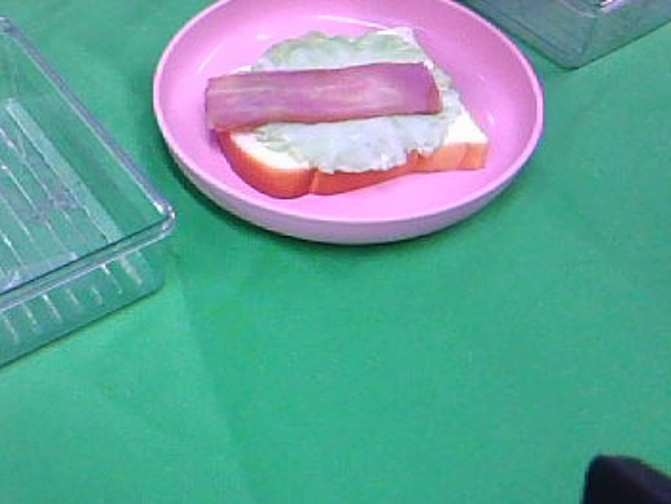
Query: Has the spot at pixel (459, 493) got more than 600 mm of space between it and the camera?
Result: No.
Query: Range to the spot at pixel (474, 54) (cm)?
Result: Approximately 57.1 cm.
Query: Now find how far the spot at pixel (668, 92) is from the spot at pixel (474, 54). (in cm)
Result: Approximately 11.8 cm.
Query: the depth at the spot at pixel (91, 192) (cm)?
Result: Approximately 49.3 cm.
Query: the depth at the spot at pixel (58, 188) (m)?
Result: Approximately 0.496 m.
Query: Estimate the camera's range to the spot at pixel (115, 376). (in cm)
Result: Approximately 42.0 cm.
